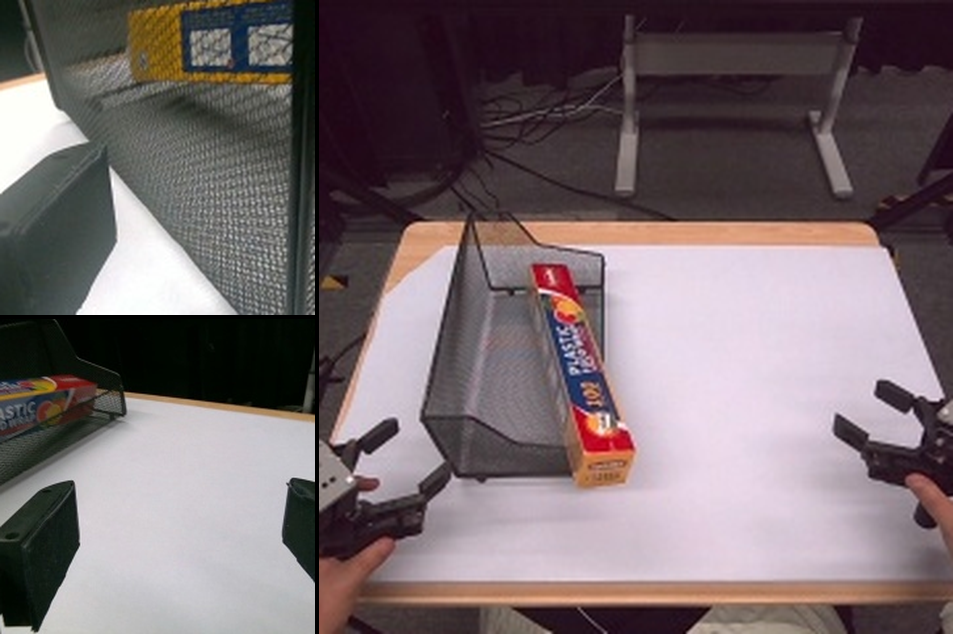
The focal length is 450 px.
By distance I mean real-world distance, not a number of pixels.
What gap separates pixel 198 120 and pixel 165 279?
0.103m

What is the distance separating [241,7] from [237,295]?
0.125 metres

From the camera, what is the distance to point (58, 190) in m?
0.088

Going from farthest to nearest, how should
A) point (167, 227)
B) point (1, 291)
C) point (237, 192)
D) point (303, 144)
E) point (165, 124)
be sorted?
point (167, 227), point (165, 124), point (237, 192), point (303, 144), point (1, 291)

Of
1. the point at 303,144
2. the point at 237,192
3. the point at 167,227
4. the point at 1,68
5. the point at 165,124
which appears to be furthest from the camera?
the point at 1,68

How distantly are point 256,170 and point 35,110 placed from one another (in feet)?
1.072

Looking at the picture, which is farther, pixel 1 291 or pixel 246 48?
pixel 246 48

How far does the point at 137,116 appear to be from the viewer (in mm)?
222

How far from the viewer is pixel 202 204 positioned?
0.603 ft

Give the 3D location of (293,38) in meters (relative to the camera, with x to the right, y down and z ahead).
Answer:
(0.028, -0.025, 0.090)

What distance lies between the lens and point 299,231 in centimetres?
11.6

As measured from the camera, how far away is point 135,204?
284 millimetres

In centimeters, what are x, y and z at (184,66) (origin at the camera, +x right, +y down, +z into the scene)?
(0.9, -3.0, 15.0)

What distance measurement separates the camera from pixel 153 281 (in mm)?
227

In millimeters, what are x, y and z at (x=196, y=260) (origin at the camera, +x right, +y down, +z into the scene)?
(20, 51, 222)

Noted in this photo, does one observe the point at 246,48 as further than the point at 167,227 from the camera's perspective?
No

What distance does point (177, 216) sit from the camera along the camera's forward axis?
22.3cm

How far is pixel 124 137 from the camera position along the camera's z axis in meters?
0.258

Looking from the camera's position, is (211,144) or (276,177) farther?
(211,144)

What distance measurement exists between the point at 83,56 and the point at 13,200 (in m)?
0.196

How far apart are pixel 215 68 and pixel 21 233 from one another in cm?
7.6

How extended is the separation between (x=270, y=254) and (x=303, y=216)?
30 millimetres

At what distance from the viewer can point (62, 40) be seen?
0.300 meters
